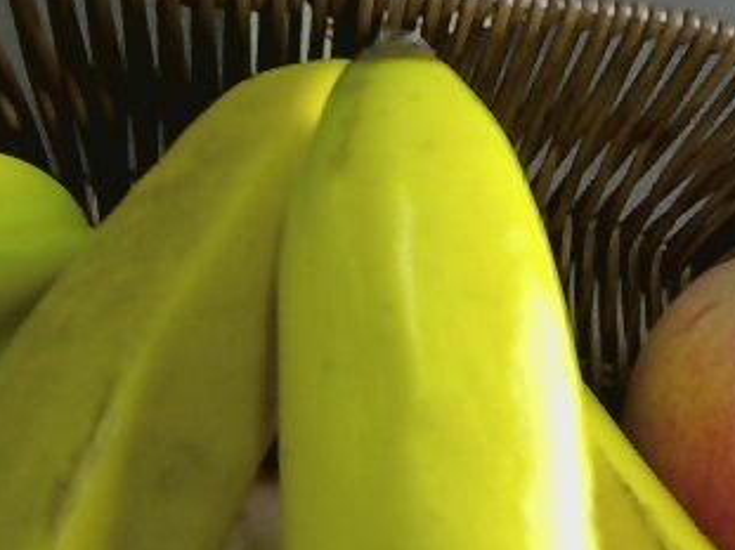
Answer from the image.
point 634,494 depth value = 5.6 inches
larger camera distance point 658,20 or point 445,383 = Point 658,20
point 265,437 camera depth = 5.2 inches
point 332,315 camera distance = 4.7 inches
point 445,383 to point 634,494 straight line = 1.6 inches
point 69,454/point 256,15 closer to camera = Point 69,454
est. distance point 69,454 to point 332,315 = 1.3 inches
